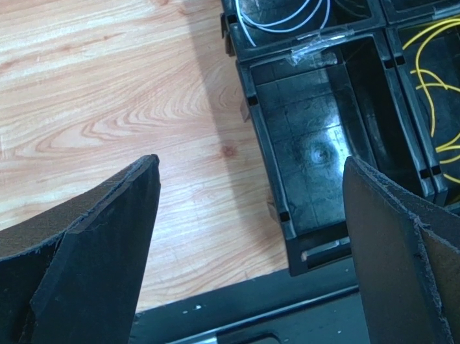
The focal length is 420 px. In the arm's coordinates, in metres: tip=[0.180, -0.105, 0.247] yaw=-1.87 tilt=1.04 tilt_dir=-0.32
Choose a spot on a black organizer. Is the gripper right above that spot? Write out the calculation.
Black organizer: at (338, 106)
Spot straight below the gripper: (239, 177)
Offset right in the picture ≈ 0.092 m
Offset up in the picture ≈ 0.068 m
Picture right, in the arm's axes = (cos(yaw), sin(yaw)) = (cos(-1.87), sin(-1.87)) = (-0.295, -0.956)
Picture up, in the arm's axes = (-sin(yaw), cos(yaw)) = (0.956, -0.295)
Move = offset right × picture right + offset up × picture up = 0.092 × (-0.295, -0.956) + 0.068 × (0.956, -0.295) = (0.038, -0.108) m
New position = tip + move = (0.180, -0.105) + (0.038, -0.108) = (0.218, -0.213) m
Length of the move = √(0.038² + (-0.108)²) = 0.114 m
Lined up (within 0.02 m)? 0.114 ≥ 0.02, so no
